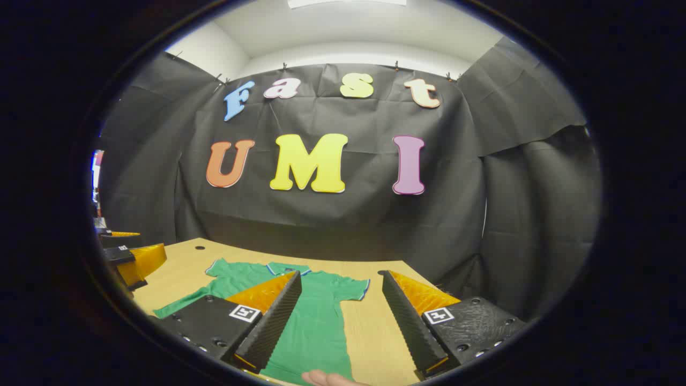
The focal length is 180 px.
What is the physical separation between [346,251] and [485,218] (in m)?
0.729

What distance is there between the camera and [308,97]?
789 mm

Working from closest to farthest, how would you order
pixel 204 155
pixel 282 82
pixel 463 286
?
pixel 463 286 → pixel 204 155 → pixel 282 82

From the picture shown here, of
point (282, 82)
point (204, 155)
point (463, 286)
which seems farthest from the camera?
point (282, 82)

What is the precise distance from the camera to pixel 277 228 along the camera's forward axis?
73.3 cm

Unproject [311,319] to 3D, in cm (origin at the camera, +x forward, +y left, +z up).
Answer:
(28.6, 7.5, -31.0)

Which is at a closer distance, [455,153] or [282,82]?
[455,153]

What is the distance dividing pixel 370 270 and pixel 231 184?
79.8cm

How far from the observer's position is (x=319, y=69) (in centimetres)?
80.1

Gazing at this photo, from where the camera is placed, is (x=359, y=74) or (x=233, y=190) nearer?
(x=233, y=190)

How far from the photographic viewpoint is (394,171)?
750 mm

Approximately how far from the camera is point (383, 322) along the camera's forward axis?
0.935ft

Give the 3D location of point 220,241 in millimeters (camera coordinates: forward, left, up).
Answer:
(714, 667, -267)

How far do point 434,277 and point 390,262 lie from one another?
0.923ft

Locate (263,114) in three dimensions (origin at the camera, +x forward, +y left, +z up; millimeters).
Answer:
(778, 454, 525)

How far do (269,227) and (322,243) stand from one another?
0.862ft

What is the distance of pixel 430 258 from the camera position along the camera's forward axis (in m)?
0.729

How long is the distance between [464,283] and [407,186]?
69.1 cm

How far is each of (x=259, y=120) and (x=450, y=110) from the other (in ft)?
3.510

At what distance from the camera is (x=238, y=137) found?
0.760 meters

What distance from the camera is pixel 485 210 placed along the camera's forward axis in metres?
0.648

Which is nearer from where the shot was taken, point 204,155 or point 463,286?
point 463,286

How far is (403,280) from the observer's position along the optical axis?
119 millimetres
